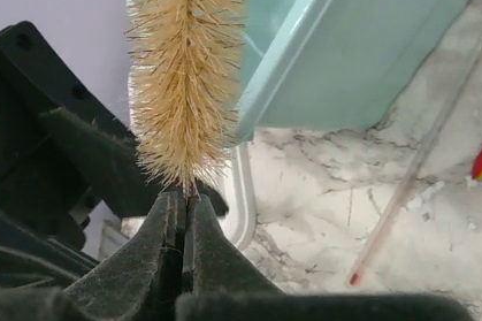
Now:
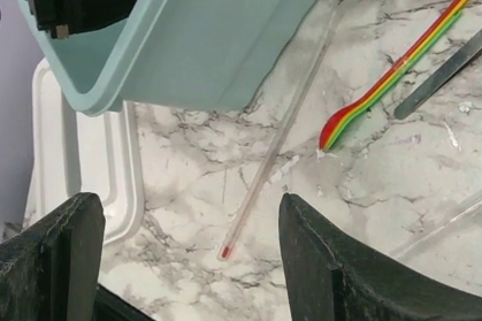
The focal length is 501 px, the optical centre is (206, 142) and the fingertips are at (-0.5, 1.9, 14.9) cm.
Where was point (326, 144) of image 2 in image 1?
out of view
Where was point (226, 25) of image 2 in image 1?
[369, 43]
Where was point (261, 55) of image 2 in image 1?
[401, 69]
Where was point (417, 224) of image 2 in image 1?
out of view
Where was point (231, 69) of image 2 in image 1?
[368, 87]
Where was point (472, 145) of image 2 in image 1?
out of view
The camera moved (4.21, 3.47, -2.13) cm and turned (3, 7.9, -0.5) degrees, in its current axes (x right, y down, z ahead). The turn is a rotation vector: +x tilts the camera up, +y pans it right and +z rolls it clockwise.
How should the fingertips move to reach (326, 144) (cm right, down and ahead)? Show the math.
Same point in image 1: out of view, so can't triangulate
Estimated depth ≈ 33.8 cm
Right of the camera = (x - centre x) * depth / focal length = (326 - 206) * 33.8 / 501 = 8.1 cm
Down from the camera = (y - centre y) * depth / focal length = (144 - 142) * 33.8 / 501 = 0.1 cm
From the fingertips = (right, down, depth) - fingertips = (8.1, 0.1, 33.8) - (-0.5, 1.9, 14.9) = (8.6, -1.8, 18.9) cm
Would the fingertips close on that exact spot? no
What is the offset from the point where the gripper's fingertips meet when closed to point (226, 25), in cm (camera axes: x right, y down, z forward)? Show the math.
Same point in image 1: (369, 43)
Lens distortion: small
Corrected for the turn = (369, 43) rotated by (-3, -7.9, 0.5) degrees = (295, 74)
Parallax in x = 295 - 226 = 69 px
Pixels from centre = 295 - 206 = 89 px
Depth = (focal length * move right - pixels from centre * move ahead) / parallax = (501 * 4.21 - 89 * (-2.13)) / 69 = (2109.21 - (-189.57)) / 69 = 2298.78 / 69 = 33.3 cm
Right of the camera = (x - centre x) * depth / focal length = (226 - 206) * 33.3 / 501 = 1.3 cm
Down from the camera = (y - centre y) * depth / focal length = (25 - 142) * 33.3 / 501 = -7.8 cm
From the fingertips = (right, down, depth) - fingertips = (1.3, -7.8, 33.3) - (-0.5, 1.9, 14.9) = (1.8, -9.7, 18.4) cm
Would the fingertips close on that exact spot? no
